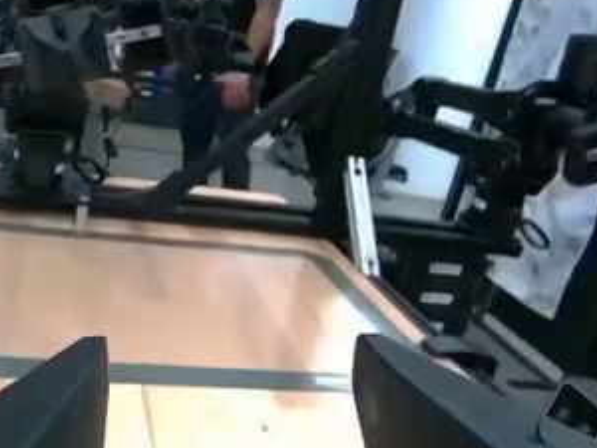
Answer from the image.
What distance is there between the spot at (514,283) and the spot at (504,225) (inches)? -> That's roughly 85.9 in.
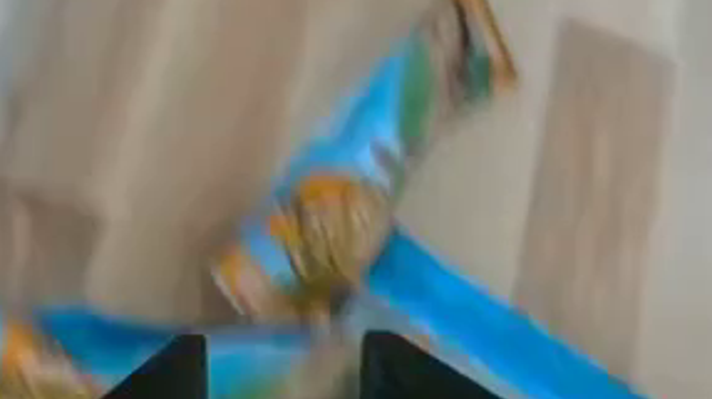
What distance is there between the spot at (308,189) and the spot at (688,209) (inches)? -> That's roughly 5.9 in.
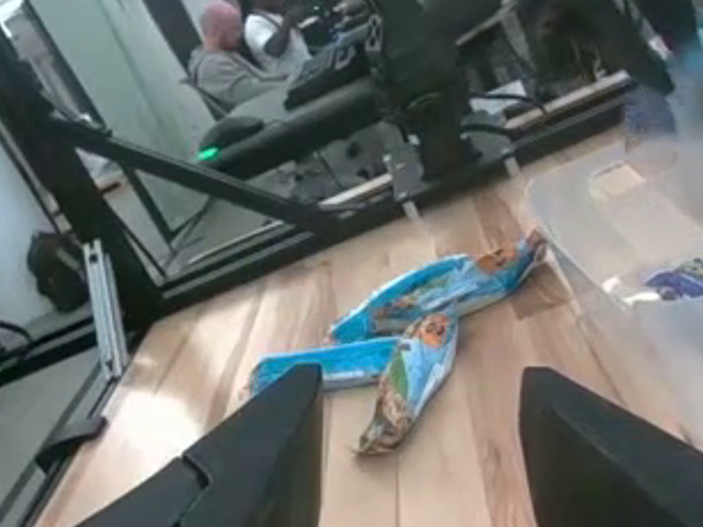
What distance is there between the spot at (234,468) and the spot at (482,118) (inches)? -> That's roughly 28.8 in.
